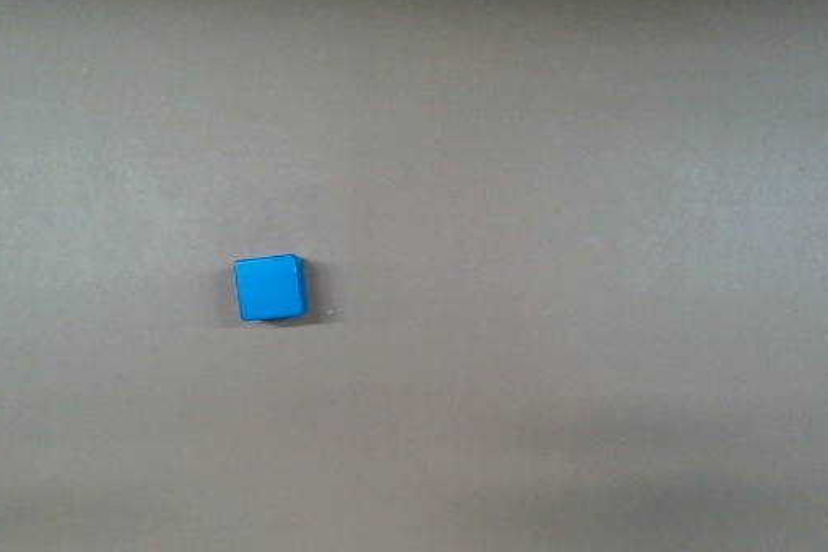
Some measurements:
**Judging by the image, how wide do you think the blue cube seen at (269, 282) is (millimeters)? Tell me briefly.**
Width-wise, the blue cube seen at (269, 282) comes in at 54 millimeters.

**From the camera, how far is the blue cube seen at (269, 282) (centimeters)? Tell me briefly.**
From the viewpoint of this photo, the blue cube seen at (269, 282) is 50.6 centimeters away.

